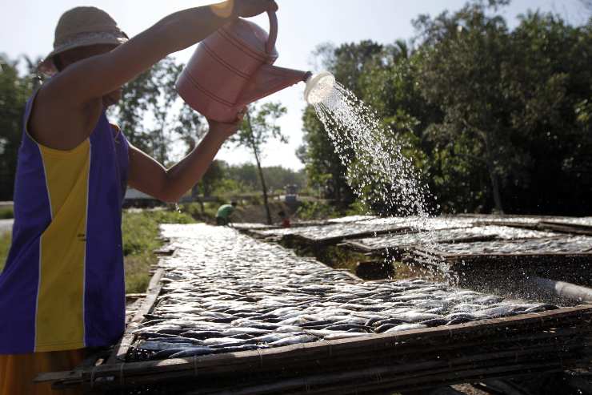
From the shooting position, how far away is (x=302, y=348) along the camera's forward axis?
2109 mm

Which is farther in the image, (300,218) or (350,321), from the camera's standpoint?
(300,218)

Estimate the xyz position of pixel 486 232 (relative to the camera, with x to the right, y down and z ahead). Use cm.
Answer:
(332, 61, 815)

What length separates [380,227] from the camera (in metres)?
9.92

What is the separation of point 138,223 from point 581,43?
77.5 feet

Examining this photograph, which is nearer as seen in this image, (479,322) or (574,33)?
(479,322)

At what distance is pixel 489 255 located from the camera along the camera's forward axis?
17.8ft

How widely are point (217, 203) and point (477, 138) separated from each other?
21.2 m

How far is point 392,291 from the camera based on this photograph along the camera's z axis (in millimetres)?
3686

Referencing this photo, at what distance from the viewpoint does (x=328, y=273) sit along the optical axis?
200 inches

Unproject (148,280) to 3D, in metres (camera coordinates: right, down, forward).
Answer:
(-2.98, 1.66, 9.45)

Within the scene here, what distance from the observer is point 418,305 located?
10.1ft

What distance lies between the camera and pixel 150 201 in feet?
133

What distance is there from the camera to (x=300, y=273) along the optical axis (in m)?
5.29

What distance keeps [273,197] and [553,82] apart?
29.8m

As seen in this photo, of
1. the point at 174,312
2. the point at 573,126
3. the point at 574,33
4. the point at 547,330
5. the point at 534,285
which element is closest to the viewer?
the point at 547,330

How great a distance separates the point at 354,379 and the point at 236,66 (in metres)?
1.72

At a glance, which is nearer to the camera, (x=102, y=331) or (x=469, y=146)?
(x=102, y=331)

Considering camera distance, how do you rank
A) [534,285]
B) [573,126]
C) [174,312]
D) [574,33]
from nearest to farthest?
[174,312] < [534,285] < [573,126] < [574,33]

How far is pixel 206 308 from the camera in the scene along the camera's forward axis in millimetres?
3400

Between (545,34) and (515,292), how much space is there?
957 inches

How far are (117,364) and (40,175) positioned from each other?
32.4 inches

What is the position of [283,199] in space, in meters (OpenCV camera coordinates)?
(-1.14, 0.22, 42.84)
